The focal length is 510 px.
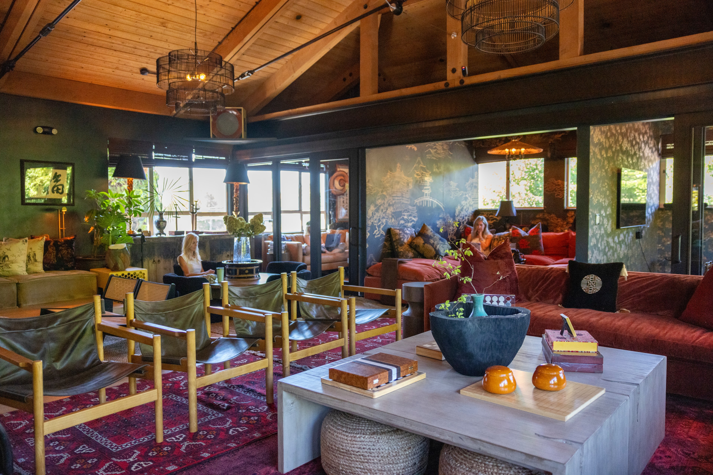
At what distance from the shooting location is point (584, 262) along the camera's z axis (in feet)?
15.7

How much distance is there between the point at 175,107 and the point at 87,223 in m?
2.38

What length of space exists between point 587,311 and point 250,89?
6814mm

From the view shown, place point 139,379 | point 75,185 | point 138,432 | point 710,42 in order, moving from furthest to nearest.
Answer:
point 75,185
point 710,42
point 139,379
point 138,432

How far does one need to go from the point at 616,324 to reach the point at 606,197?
3.33 meters

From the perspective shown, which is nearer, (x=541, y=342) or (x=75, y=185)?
(x=541, y=342)

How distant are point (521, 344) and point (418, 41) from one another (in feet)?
19.6

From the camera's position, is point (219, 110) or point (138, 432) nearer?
point (138, 432)

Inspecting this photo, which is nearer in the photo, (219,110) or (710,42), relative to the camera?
(710,42)

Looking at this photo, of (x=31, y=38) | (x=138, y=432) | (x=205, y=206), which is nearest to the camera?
(x=138, y=432)

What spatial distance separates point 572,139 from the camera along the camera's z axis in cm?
998

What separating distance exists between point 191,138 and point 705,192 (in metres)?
7.68

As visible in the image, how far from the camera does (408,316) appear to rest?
4.78 metres

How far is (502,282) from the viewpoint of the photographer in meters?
4.49

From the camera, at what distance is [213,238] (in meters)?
9.21

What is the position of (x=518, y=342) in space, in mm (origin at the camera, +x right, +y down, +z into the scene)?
(799, 516, 2514)

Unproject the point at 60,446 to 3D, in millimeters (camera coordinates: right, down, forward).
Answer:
(-1613, 1144, 2789)

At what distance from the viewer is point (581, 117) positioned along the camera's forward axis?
5.52 metres

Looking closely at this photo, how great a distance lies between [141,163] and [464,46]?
5.33 meters

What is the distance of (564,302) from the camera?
444 cm

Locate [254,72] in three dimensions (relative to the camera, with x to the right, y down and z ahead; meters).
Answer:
(-1.54, -2.48, 7.68)

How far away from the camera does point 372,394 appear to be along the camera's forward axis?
223 cm

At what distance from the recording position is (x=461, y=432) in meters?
1.89
